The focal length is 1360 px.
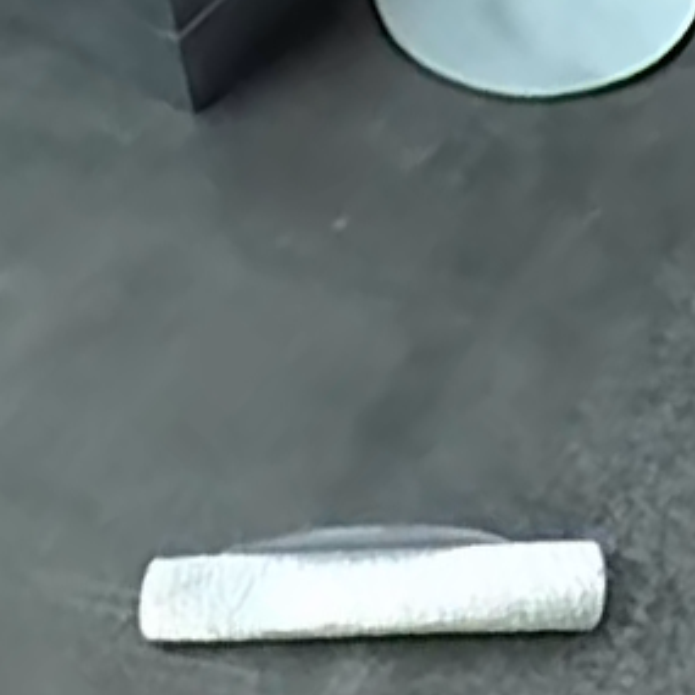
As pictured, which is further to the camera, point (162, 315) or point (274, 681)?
point (162, 315)

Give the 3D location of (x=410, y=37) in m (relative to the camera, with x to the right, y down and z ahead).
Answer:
(0.023, -0.112, 0.494)

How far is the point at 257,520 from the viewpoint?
1.231ft

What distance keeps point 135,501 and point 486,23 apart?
0.723ft

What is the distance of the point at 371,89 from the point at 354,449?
15.4 centimetres

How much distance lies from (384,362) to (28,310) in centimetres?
11.2

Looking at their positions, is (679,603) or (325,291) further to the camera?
(325,291)

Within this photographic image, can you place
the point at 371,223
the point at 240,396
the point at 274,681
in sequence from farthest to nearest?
the point at 371,223 > the point at 240,396 > the point at 274,681

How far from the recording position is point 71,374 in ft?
1.341

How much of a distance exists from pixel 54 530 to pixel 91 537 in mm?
11

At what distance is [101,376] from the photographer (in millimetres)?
408

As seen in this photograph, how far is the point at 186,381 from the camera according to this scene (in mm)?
404

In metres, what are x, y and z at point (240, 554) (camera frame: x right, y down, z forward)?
(-0.028, 0.055, 0.363)

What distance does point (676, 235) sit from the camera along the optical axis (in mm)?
425

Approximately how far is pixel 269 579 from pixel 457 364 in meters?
0.090

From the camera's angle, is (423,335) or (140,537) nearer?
(140,537)

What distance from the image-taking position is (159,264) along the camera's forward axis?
43.4 cm

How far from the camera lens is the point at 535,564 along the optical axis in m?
0.346

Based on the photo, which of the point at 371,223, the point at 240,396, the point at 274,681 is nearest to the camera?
the point at 274,681

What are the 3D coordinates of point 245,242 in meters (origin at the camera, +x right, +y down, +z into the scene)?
(-0.033, -0.033, 0.439)

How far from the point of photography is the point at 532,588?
340 mm

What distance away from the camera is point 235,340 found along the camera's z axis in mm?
414
